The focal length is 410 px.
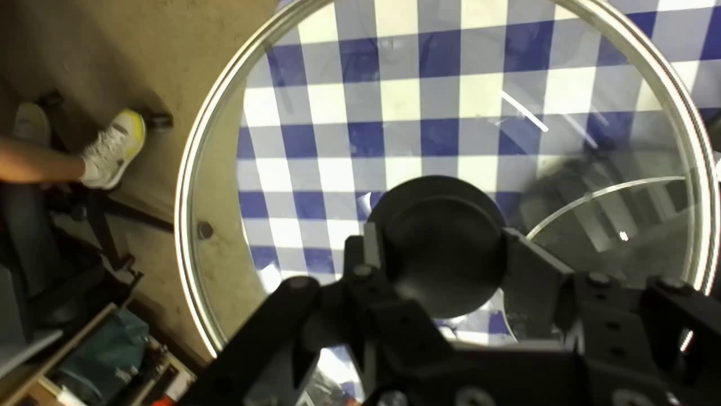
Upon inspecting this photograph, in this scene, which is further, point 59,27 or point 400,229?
point 59,27

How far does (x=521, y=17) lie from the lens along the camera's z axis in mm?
377

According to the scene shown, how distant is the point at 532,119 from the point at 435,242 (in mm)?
321

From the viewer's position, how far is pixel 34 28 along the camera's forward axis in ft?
4.468

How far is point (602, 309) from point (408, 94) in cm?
35.8

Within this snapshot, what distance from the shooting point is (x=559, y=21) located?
373mm

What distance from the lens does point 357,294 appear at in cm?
11.5

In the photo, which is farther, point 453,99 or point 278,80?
point 278,80

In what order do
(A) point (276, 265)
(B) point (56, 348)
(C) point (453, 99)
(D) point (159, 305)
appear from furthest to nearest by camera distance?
(D) point (159, 305) → (B) point (56, 348) → (A) point (276, 265) → (C) point (453, 99)

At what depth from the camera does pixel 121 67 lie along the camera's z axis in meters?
1.337

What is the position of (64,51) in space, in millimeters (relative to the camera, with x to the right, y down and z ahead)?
(-981, -505, 1365)

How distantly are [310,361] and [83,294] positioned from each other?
178.2cm

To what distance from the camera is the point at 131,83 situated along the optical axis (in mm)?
1356

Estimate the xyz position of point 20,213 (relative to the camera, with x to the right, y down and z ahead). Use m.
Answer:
(-0.993, 0.026, 1.204)

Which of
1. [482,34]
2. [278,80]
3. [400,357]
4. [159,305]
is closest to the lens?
[400,357]

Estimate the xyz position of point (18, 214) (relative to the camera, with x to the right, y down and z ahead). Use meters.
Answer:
(-0.995, 0.029, 1.200)

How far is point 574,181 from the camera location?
437 millimetres

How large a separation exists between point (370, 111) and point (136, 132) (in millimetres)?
1183

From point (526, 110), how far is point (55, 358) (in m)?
1.715

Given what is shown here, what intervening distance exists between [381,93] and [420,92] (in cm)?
4.2

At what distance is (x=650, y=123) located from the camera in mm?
396

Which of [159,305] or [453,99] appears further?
[159,305]

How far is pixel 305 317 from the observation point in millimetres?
105
